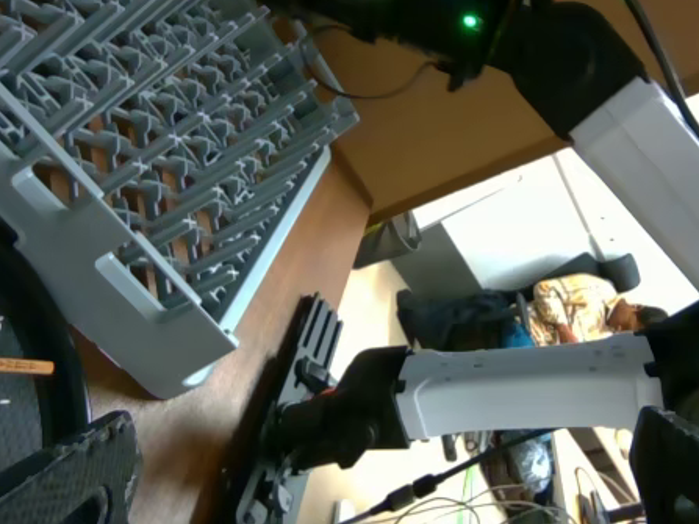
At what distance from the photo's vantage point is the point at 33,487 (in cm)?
7.2

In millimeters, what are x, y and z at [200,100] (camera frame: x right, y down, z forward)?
(-168, -183, 589)

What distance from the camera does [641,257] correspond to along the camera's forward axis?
2.456m

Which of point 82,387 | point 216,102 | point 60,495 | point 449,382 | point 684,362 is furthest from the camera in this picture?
point 216,102

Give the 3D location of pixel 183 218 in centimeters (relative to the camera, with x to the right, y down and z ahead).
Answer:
(-14.3, -3.8, 45.4)

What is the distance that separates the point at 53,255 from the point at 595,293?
260.1cm

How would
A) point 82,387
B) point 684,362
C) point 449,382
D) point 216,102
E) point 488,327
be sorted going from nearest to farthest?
1. point 684,362
2. point 82,387
3. point 449,382
4. point 216,102
5. point 488,327

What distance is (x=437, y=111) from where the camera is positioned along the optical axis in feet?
2.609

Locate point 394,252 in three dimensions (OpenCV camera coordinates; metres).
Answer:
(0.217, -0.044, 2.372)

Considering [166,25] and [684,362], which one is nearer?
[684,362]

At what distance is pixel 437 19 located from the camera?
29.1cm

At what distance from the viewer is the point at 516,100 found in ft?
2.484

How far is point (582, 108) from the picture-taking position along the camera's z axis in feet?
0.922

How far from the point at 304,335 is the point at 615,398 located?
342 mm

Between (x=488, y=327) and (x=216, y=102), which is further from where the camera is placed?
(x=488, y=327)

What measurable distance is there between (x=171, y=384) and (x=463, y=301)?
8.004ft

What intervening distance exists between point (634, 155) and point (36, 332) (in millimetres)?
405

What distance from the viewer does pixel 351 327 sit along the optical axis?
7.539 ft

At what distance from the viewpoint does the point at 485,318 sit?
2613 millimetres

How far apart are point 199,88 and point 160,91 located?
51 millimetres

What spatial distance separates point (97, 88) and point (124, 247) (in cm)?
19.1

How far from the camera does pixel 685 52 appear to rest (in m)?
0.706
